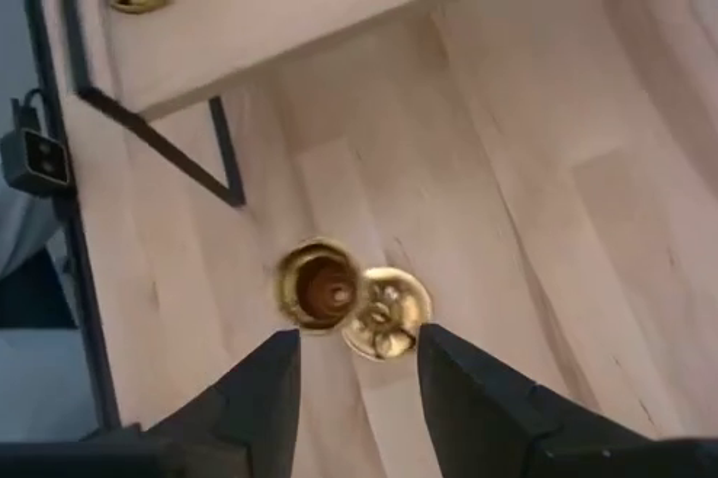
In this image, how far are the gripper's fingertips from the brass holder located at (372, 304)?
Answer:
Approximately 233 mm.
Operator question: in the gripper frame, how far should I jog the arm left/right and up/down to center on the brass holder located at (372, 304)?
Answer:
Right 28 mm, down 91 mm.
